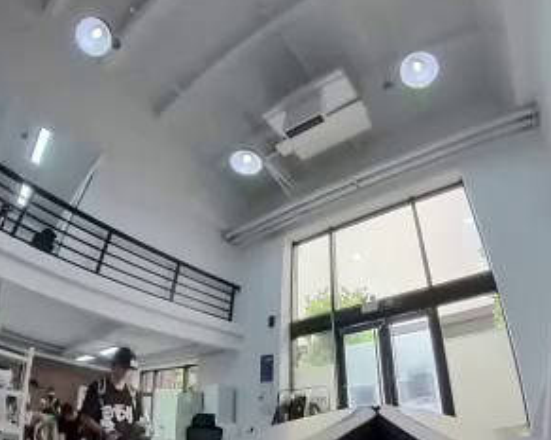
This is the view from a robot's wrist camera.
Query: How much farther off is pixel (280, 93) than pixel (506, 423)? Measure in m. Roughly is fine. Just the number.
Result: 2.9
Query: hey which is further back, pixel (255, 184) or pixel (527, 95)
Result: pixel (255, 184)
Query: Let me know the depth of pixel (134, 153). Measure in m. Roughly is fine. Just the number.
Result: 5.2
